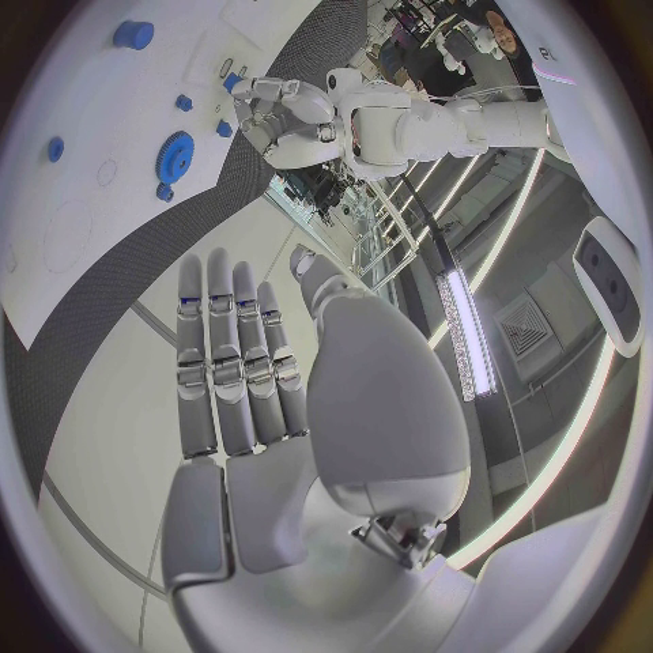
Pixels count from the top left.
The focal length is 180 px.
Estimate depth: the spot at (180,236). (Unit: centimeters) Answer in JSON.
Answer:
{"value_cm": 30.4}
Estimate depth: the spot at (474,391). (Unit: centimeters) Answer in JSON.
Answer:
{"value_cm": 40.9}
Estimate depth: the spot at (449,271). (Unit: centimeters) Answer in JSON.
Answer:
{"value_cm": 53.8}
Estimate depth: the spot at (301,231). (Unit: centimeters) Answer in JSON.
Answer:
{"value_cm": 137.5}
